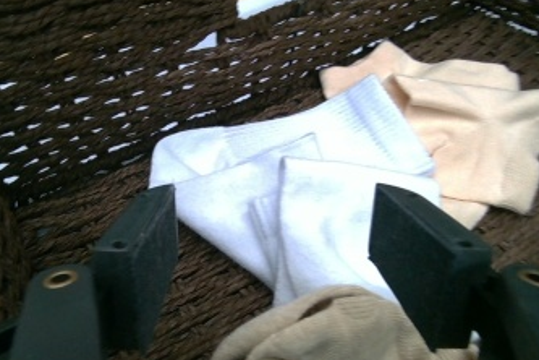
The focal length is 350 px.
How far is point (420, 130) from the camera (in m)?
0.201
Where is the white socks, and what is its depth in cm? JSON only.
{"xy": [284, 197], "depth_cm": 15.3}
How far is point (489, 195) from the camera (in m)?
0.184
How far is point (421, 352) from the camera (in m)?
0.111
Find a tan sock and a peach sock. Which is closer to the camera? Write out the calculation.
Tan sock: at (332, 339), depth ≈ 10.9 cm
Peach sock: at (479, 127), depth ≈ 19.7 cm
Compare the depths: 10.9 < 19.7
Closer: tan sock
